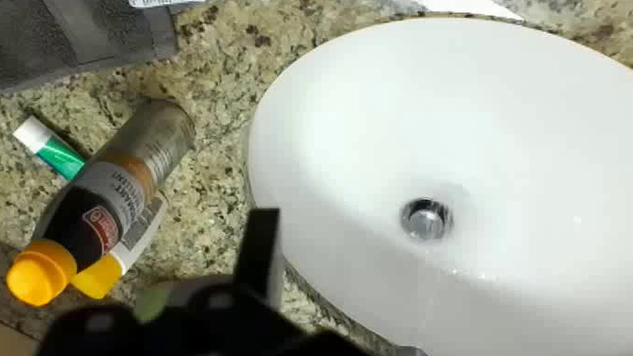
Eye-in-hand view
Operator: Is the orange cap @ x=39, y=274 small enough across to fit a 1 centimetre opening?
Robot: Nope.
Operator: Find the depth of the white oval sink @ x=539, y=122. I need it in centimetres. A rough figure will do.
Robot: 50
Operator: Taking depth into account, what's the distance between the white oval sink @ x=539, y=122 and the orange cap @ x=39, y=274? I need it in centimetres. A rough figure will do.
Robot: 35
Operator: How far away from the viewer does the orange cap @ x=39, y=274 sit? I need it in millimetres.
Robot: 403
